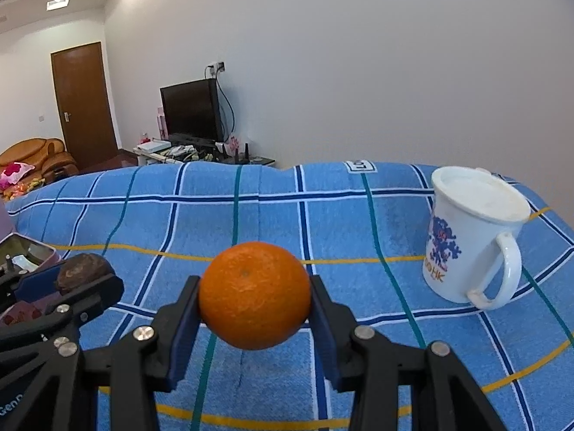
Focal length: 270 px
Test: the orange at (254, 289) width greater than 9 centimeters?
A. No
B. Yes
A.

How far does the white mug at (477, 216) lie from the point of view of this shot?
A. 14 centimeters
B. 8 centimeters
A.

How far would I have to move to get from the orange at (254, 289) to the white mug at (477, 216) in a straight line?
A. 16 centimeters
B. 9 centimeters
A.

